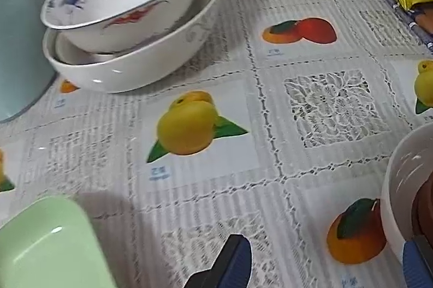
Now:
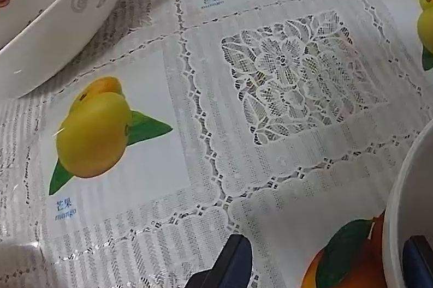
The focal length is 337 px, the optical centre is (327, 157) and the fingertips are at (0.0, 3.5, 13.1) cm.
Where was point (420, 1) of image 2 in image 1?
[418, 67]
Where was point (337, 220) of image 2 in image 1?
[353, 197]
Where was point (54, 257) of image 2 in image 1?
[143, 206]
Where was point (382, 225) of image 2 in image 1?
[380, 203]
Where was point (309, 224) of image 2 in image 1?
[335, 198]
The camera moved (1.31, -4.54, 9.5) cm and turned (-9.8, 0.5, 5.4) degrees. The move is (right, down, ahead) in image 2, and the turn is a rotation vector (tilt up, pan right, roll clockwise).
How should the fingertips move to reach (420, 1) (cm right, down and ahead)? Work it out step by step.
In image 1: (418, 67)
Lens distortion: too large to triangulate
Estimated depth ≈ 22.1 cm
Right of the camera ≈ 6.8 cm
Down from the camera ≈ -11.4 cm
Offset = (right, down, depth) - fingertips = (6.8, -11.4, 22.1) - (0.0, 3.5, 13.1) = (6.8, -14.9, 9.0) cm
Between the fingers? no
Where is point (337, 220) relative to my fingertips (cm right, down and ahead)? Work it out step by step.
In image 1: (353, 197)
Lens distortion: small
With the camera's turn undone = (353, 197) rotated by (9.8, -0.5, -5.4) degrees = (351, 137)
Disparity in y = 137 - 220 = -83 px
Pixels from centre = 137 - 157 = -20 px
Depth = (focal length × move down - pixels from centre × move ahead) / disparity = (337 × (-4.54) - (-20) × 9.5) / (-83) = (-1529.98 - (-190)) / (-83) = -1339.98 / (-83) = 16.1 cm
Right of the camera = (x - centre x) × depth / focal length = (337 - 327) × 16.1 / 337 = 0.5 cm
Down from the camera = (y - centre y) × depth / focal length = (220 - 157) × 16.1 / 337 = 3.0 cm
Offset = (right, down, depth) - fingertips = (0.5, 3.0, 16.1) - (0.0, 3.5, 13.1) = (0.5, -0.5, 3.0) cm
Between the fingers? no
